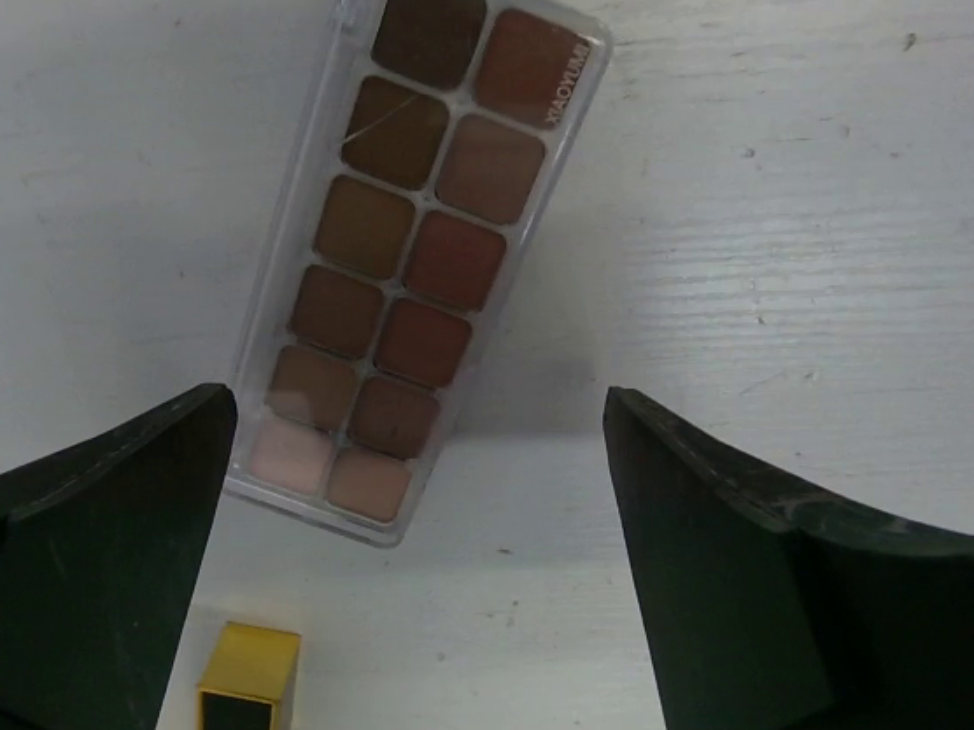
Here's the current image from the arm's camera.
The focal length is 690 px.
Operator: What is the distance that the fingertips are from the brown palette located at x=419, y=249?
(A) 0.28 m
(B) 0.03 m
(C) 0.07 m
(D) 0.14 m
Robot: (B) 0.03 m
